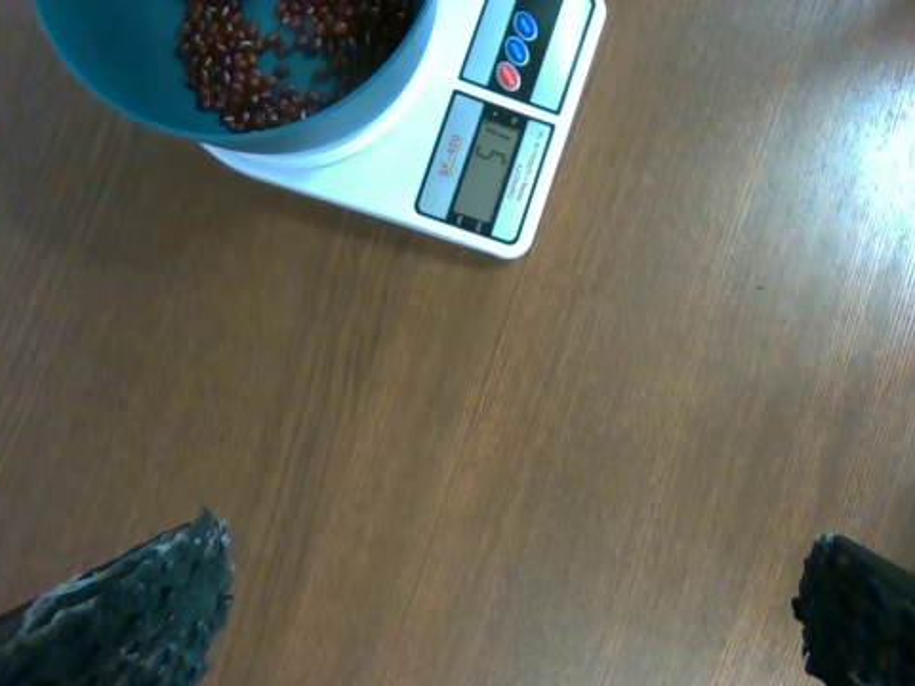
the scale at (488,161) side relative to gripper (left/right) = left
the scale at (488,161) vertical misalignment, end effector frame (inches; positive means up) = 0.6
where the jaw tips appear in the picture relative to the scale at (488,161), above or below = below
